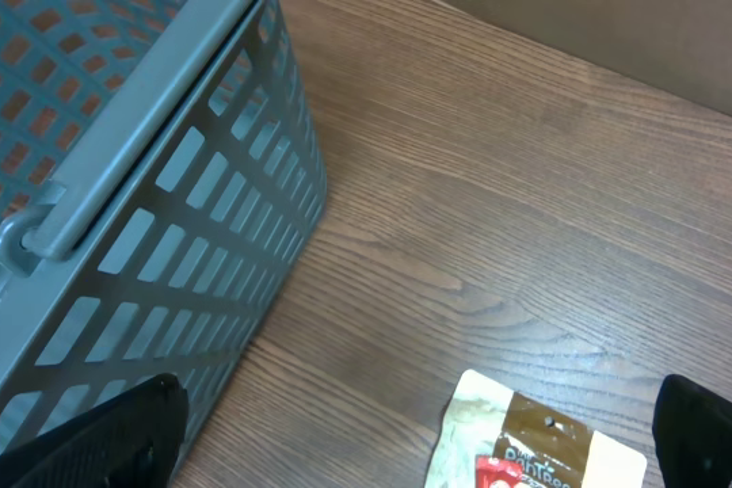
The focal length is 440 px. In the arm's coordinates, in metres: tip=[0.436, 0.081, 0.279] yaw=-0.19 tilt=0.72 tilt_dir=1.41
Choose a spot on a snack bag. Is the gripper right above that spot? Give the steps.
Snack bag: pixel (511, 445)
Going straight down, the gripper lands at: (421, 375)
Error right in the image ≈ 0.071 m
Error up in the image ≈ -0.052 m
Image right, in the arm's axes = (cos(yaw), sin(yaw)) = (cos(-0.19), sin(-0.19)) = (0.982, -0.189)
Image up, in the arm's axes = (-sin(yaw), cos(yaw)) = (0.189, 0.982)
Move = error right × image right + error up × image up = 0.071 × (0.982, -0.189) + (-0.052) × (0.189, 0.982) = (0.060, -0.064) m
New position = tip + move = (0.436, 0.081) + (0.060, -0.064) = (0.496, 0.017) m
Length of the move = √(0.060² + (-0.064)²) = 0.088 m
Lined up (within 0.02 m)? 0.088 ≥ 0.02, so no
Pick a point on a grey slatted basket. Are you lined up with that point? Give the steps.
Grey slatted basket: pixel (147, 244)
Going straight down, the gripper lands at: (421, 375)
Error right in the image ≈ -0.107 m
Error up in the image ≈ 0.052 m
Image right, in the arm's axes = (cos(yaw), sin(yaw)) = (cos(-0.19), sin(-0.19)) = (0.982, -0.189)
Image up, in the arm's axes = (-sin(yaw), cos(yaw)) = (0.189, 0.982)
Move = error right × image right + error up × image up = -0.107 × (0.982, -0.189) + 0.052 × (0.189, 0.982) = (-0.095, 0.071) m
New position = tip + move = (0.436, 0.081) + (-0.095, 0.071) = (0.341, 0.152) m
Length of the move = √((-0.095)² + 0.071²) = 0.119 m
Lined up (within 0.02 m)? 0.119 ≥ 0.02, so no
